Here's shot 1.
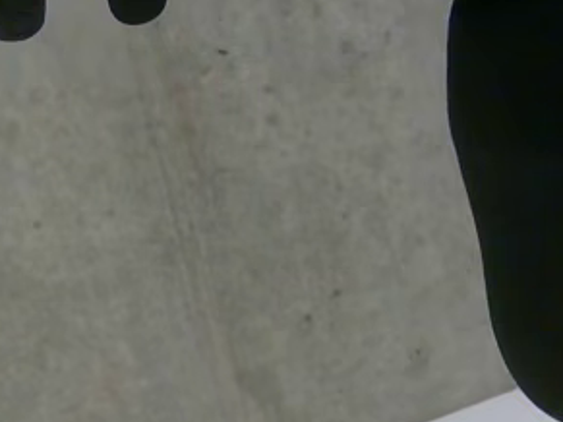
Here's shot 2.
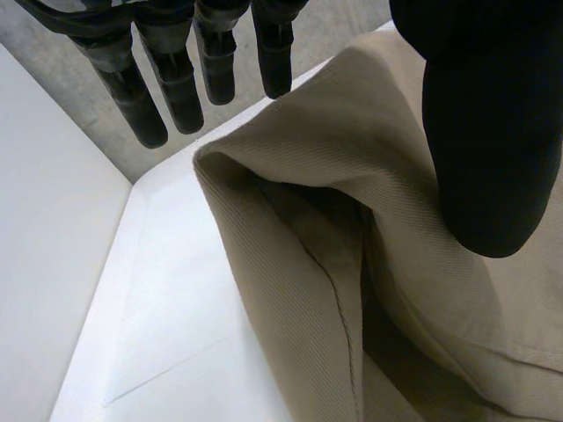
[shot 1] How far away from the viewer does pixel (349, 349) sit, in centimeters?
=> 79.4
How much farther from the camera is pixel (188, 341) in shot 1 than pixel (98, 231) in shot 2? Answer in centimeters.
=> 19.6
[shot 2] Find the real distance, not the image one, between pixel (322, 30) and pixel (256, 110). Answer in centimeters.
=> 20.0
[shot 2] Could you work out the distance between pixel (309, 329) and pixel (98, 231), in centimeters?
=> 51.5
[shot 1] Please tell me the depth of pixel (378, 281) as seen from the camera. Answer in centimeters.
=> 80.5
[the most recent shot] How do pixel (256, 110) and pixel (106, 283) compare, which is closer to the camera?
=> pixel (106, 283)
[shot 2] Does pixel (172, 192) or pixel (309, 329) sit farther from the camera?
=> pixel (172, 192)
